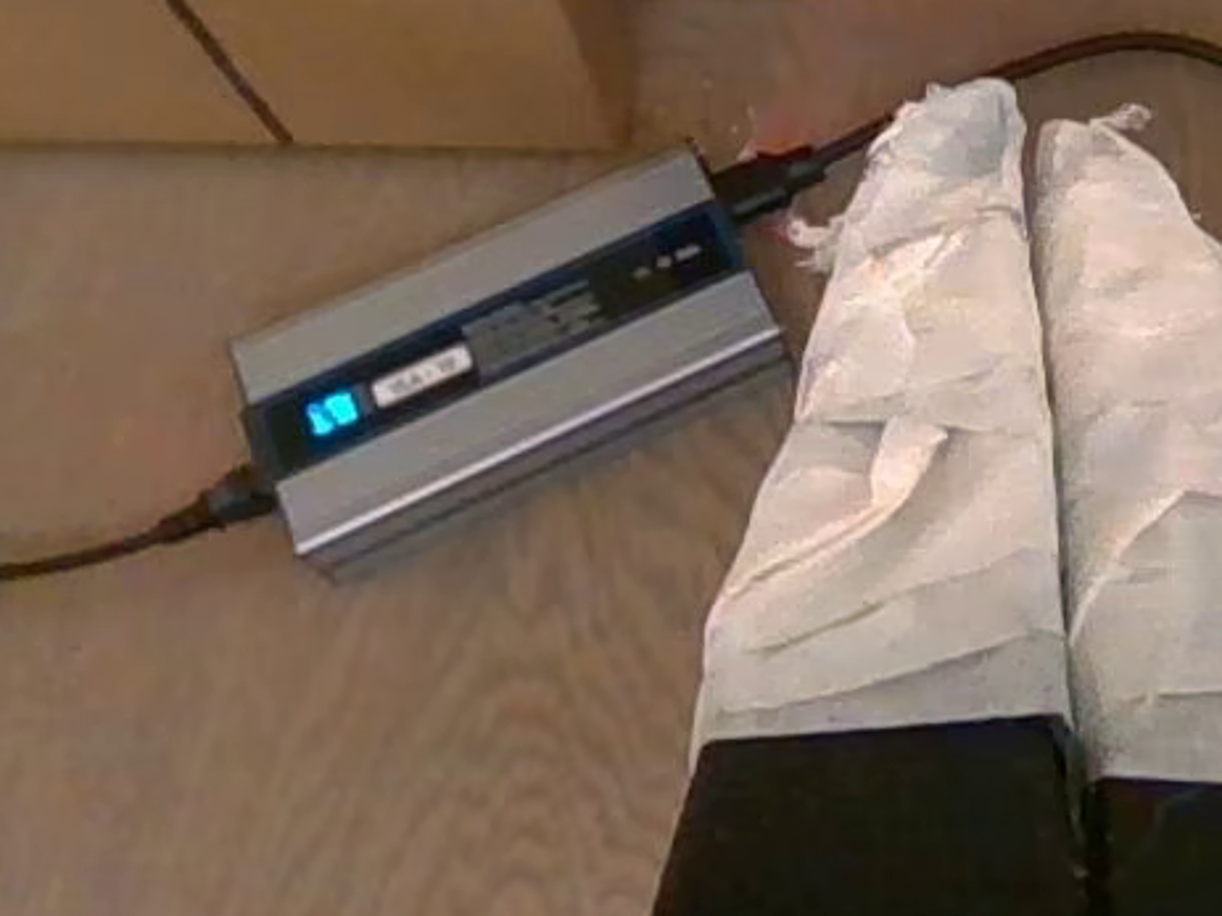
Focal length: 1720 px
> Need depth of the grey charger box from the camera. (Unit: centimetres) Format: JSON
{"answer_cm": 74.9}
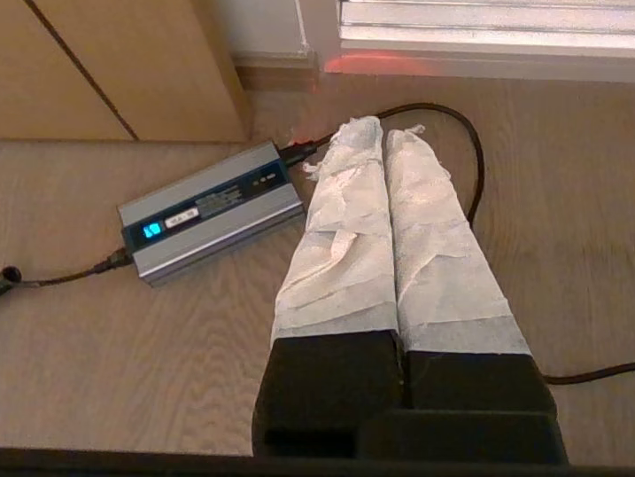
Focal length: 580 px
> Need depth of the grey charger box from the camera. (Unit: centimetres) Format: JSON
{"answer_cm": 75.4}
